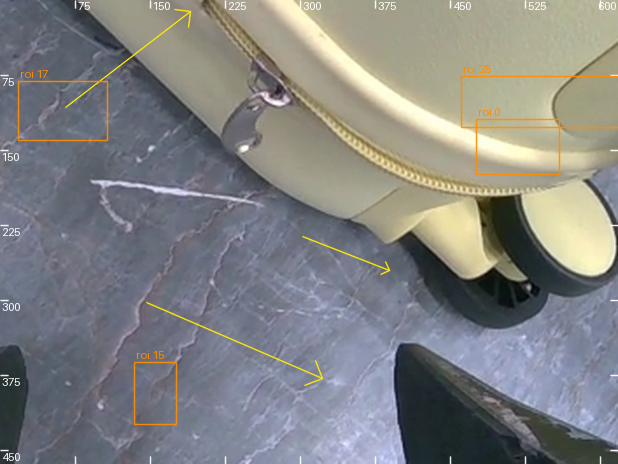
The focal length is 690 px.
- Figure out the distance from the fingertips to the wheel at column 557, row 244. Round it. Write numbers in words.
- sixteen centimetres
